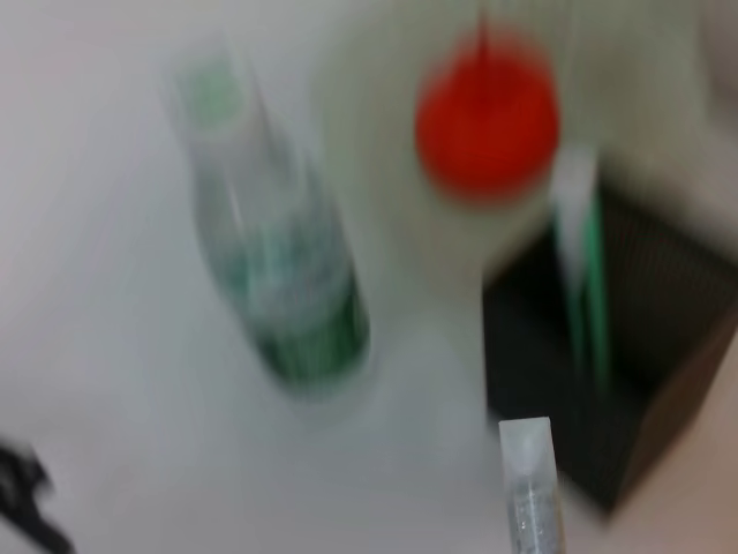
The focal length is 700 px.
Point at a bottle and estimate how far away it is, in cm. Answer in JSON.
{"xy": [283, 276], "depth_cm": 27.7}
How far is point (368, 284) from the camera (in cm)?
39.7
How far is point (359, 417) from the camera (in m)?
0.354
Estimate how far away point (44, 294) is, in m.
0.432
